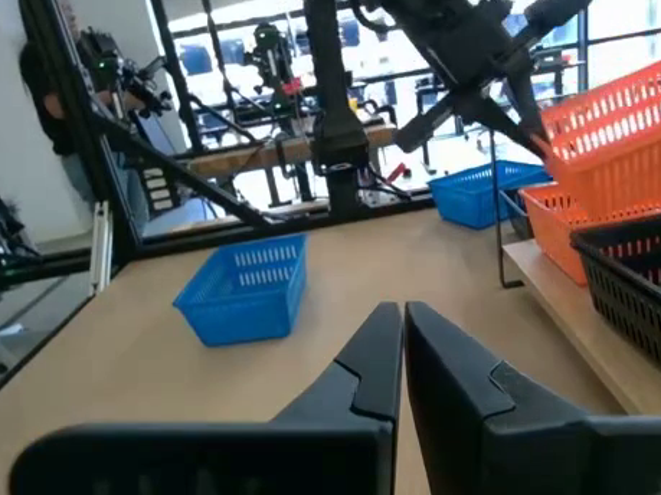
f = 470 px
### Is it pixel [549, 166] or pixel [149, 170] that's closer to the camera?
pixel [549, 166]

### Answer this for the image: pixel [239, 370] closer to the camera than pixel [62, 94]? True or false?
true

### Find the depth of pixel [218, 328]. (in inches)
18.5 in

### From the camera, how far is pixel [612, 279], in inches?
11.5 in

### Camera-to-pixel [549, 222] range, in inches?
15.7 in

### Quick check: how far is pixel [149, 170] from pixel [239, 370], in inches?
19.6 in

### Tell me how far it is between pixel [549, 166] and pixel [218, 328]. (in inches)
13.4 in

